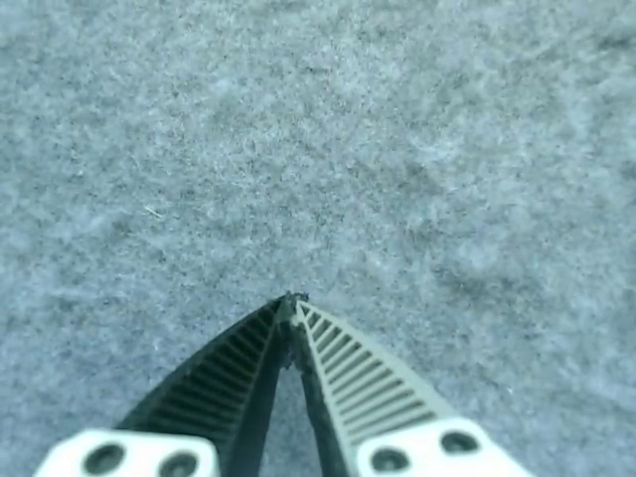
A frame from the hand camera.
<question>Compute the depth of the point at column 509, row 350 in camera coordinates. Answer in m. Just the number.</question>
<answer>0.14</answer>
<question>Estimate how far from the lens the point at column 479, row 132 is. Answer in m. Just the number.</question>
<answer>0.15</answer>
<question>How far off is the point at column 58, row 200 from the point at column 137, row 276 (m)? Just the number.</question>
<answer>0.04</answer>
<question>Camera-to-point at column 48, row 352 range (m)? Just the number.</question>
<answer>0.14</answer>
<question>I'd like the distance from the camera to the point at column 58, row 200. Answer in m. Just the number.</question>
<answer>0.15</answer>
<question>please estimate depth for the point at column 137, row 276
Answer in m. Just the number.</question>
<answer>0.14</answer>
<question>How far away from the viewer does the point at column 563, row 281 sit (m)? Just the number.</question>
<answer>0.14</answer>
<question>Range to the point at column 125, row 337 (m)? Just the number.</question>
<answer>0.14</answer>
